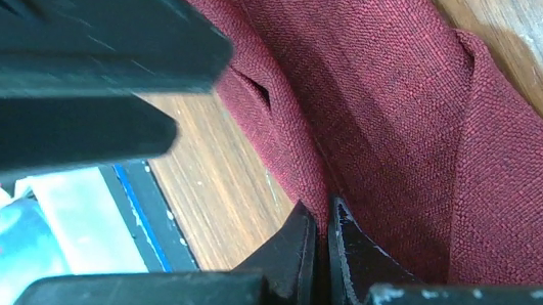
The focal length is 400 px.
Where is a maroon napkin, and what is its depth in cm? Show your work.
Location: (376, 104)
Edge pixels: (287, 192), (473, 37)
Span in the image = sqrt((473 - 287)**2 + (192 - 37)**2) = 242 px
Real span ~ 8.2 cm
Distance = focal length * real span / span in the image = 400 * 8.2 / 242 = 13.6 cm
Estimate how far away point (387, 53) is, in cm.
12.8
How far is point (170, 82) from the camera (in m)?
0.08
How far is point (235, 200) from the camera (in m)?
0.24
